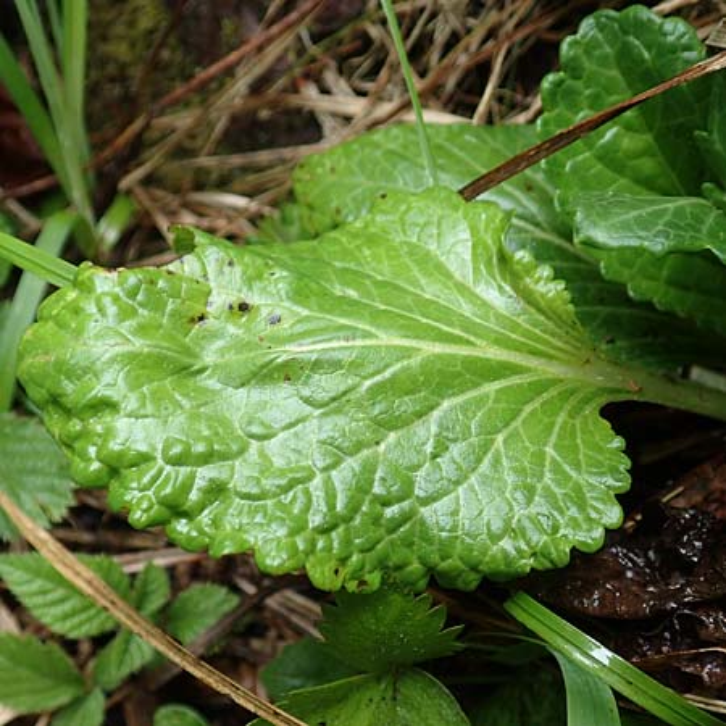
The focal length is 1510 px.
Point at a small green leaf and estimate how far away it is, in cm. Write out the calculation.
Location: (638, 131)
Endpoints: (623, 192), (633, 7)
Size in pixels = sqrt((633 - 623)^2 + (192 - 7)^2) = 185 px
Physical size ≈ 3.6 cm
Distance = focal length * physical size / size in pixels = 1510 * 3.6 / 185 = 29.4 cm
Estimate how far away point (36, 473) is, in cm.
33.1
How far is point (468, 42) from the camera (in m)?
0.365
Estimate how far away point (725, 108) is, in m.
0.276
